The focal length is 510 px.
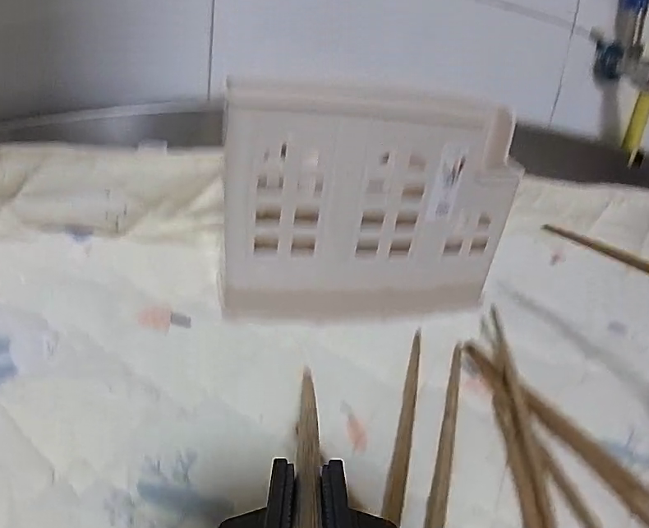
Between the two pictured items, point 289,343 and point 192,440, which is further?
point 289,343

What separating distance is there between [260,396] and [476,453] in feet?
0.399

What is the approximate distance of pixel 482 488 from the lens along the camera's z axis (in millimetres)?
226

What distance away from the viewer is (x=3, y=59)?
0.987 ft

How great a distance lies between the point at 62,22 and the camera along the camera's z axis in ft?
0.997

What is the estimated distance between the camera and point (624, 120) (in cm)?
48.9

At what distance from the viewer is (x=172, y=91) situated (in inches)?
14.16

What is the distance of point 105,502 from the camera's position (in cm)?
19.3

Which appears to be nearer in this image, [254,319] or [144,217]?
[254,319]

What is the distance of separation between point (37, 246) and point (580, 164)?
50.2 cm

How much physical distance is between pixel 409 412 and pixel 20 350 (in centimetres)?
22.9

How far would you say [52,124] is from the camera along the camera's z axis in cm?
31.4

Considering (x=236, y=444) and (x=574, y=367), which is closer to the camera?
(x=236, y=444)

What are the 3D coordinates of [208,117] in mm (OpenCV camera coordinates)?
(-82, -108, 351)

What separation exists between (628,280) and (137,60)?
1.598 ft

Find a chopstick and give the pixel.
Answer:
(306, 442)

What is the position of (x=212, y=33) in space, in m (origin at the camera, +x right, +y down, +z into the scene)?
(-0.081, -0.175, 0.346)

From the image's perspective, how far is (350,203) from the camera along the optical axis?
0.290 m
